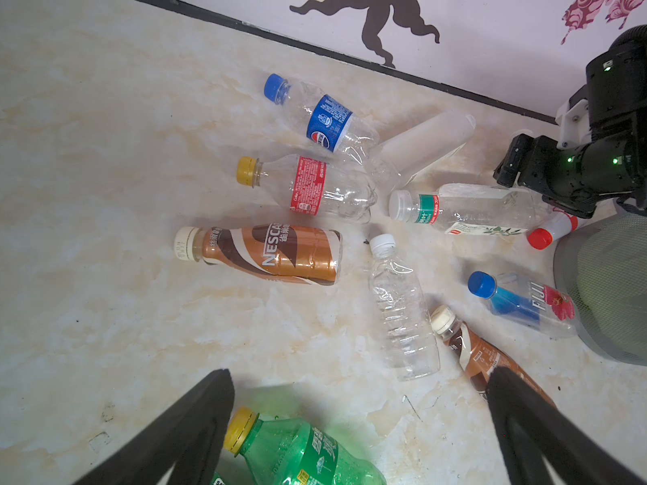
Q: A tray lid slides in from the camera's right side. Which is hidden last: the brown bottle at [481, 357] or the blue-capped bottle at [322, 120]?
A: the blue-capped bottle
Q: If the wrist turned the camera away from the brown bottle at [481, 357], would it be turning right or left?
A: left
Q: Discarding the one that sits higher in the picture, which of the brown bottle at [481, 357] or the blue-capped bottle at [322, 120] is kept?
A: the brown bottle
